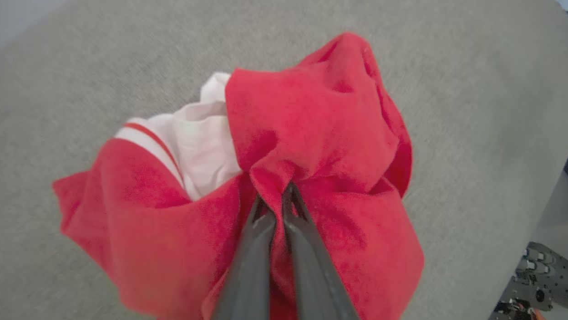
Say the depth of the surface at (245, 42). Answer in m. 0.181m
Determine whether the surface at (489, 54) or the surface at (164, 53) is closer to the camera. The surface at (164, 53)
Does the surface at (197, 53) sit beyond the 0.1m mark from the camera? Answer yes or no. Yes
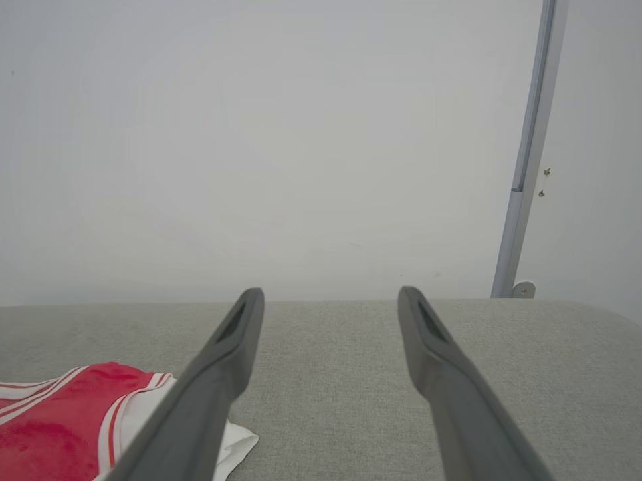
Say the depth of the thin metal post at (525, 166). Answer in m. 0.587m
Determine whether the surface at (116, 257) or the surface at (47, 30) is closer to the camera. The surface at (47, 30)
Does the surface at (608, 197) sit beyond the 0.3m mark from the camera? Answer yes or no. Yes
